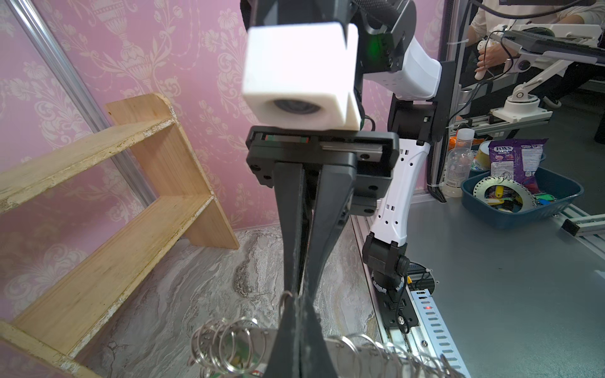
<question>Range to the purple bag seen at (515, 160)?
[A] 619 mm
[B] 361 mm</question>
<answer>A</answer>
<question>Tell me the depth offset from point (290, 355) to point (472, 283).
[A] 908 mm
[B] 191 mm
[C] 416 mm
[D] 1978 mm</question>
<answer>C</answer>
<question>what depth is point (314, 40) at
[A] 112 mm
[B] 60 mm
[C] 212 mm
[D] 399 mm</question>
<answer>B</answer>
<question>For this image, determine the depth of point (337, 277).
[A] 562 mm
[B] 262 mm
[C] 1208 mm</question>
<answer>A</answer>
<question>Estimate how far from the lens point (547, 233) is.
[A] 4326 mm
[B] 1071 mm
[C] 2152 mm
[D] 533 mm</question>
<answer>D</answer>
